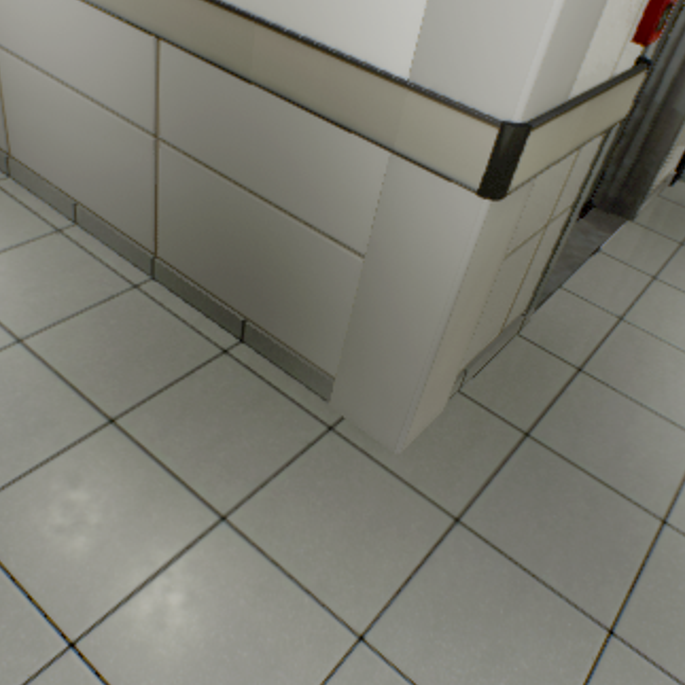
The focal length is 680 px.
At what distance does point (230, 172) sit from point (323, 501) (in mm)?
1085

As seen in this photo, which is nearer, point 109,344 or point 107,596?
point 107,596

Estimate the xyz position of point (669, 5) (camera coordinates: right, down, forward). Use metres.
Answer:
(0.93, -0.97, 1.95)

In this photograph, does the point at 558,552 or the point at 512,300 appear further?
the point at 512,300

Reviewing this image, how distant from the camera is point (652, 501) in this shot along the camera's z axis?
2.31m

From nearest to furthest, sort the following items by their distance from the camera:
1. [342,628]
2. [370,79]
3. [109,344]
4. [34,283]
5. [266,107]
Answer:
[370,79], [342,628], [266,107], [109,344], [34,283]

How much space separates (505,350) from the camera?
278cm

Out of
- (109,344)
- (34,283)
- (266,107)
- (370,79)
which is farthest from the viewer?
(34,283)

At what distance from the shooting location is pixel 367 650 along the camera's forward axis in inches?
68.8

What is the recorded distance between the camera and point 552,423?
251 centimetres

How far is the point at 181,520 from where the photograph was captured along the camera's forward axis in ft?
6.30

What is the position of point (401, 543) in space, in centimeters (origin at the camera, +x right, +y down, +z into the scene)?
(17, 59, 200)

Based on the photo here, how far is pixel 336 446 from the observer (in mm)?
2233

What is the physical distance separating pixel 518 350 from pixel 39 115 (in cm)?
219

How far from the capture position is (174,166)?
2.34m

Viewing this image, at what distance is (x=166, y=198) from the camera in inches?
96.5

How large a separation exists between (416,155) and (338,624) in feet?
3.98

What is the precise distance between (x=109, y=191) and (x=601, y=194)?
2723 mm

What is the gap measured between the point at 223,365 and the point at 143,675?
1076 mm

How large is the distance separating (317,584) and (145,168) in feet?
5.14

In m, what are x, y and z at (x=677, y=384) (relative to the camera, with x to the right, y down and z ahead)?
(1.36, 0.17, 2.82)

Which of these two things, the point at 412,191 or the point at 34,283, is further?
the point at 34,283

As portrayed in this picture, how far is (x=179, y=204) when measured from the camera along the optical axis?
2.42m
